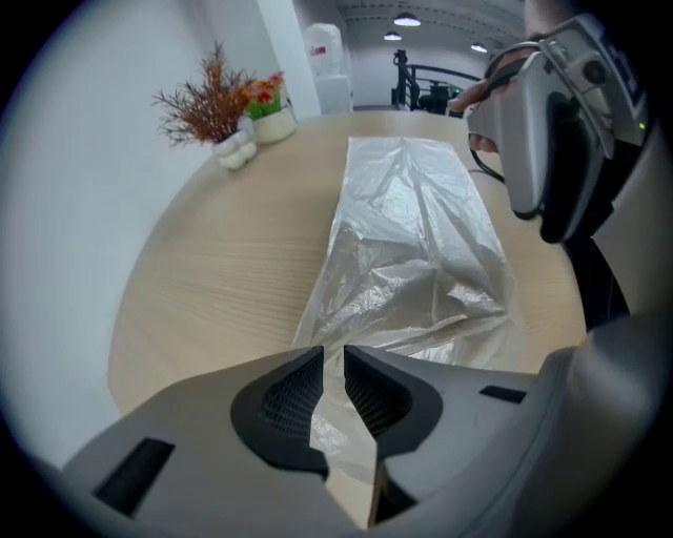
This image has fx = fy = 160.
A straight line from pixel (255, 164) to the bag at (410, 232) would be 406mm long.
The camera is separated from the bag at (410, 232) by 153mm.
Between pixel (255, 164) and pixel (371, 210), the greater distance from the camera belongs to pixel (255, 164).
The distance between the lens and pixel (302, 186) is 250mm.
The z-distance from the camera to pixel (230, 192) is 297mm.
